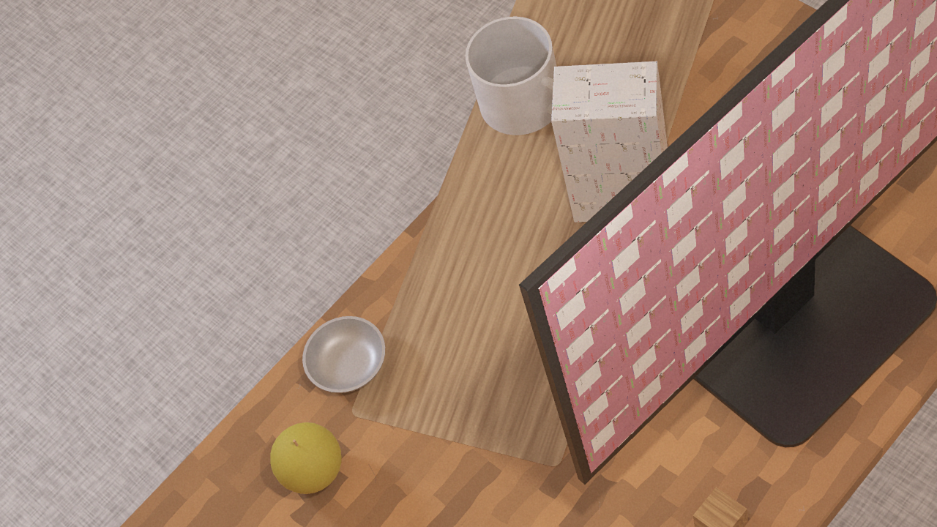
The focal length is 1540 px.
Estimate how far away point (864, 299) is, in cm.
144.6
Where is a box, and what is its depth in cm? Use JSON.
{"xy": [605, 129], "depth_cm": 140.9}
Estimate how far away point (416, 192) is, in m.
2.350
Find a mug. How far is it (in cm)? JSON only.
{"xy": [510, 63], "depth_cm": 165.5}
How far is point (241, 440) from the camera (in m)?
1.499
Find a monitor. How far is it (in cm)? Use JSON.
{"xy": [751, 244], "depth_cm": 124.0}
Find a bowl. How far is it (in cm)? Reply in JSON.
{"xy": [344, 354], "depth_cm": 152.2}
